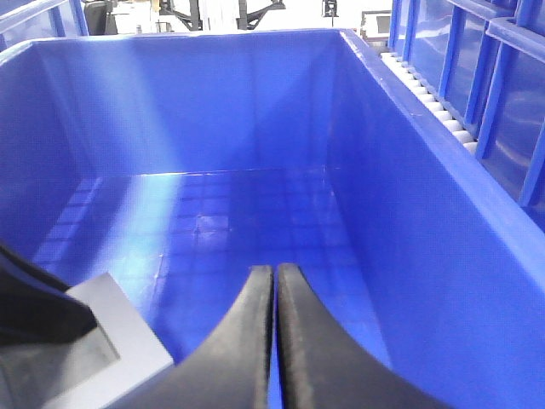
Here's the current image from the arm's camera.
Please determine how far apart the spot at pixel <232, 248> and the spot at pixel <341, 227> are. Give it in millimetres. 112 mm
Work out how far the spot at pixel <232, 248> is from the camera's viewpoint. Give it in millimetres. 414 mm
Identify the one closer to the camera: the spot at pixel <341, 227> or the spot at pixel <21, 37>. the spot at pixel <341, 227>
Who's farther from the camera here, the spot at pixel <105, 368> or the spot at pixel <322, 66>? the spot at pixel <322, 66>
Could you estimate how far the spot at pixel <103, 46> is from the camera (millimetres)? 453 mm
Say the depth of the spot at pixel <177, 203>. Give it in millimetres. 484 mm
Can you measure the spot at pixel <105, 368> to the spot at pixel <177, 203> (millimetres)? 263 mm
